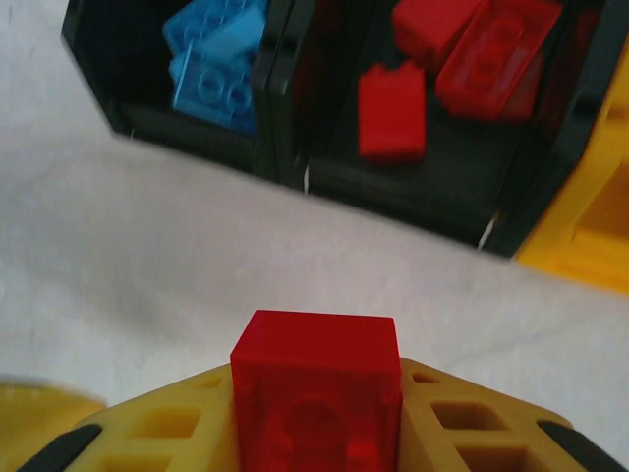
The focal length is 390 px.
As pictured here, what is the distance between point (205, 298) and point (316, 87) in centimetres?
15.3

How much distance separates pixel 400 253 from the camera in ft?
0.728

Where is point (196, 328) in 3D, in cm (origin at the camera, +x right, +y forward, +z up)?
(-7.7, 26.0, -6.2)

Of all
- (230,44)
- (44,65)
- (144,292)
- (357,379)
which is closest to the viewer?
(357,379)

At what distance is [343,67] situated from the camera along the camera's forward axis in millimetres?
207

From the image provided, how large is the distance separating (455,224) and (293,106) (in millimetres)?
91

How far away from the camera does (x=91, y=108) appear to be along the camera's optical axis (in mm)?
287

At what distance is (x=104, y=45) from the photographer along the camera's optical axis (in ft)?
0.676

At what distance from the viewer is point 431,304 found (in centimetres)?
21.7

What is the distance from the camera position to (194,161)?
10.28 inches

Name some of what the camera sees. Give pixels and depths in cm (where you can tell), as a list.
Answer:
- yellow-orange bin [589, 227]
- red brick [316, 388]: 7.4 cm

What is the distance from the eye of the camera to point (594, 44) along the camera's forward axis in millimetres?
128

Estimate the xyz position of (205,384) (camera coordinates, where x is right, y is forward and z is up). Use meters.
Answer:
(-0.021, 0.079, -0.030)

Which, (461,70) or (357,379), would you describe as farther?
(461,70)

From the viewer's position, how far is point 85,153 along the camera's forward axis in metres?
0.288

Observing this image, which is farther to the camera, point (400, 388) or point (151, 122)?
point (151, 122)

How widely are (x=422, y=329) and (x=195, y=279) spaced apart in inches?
5.87

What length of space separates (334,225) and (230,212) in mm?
70
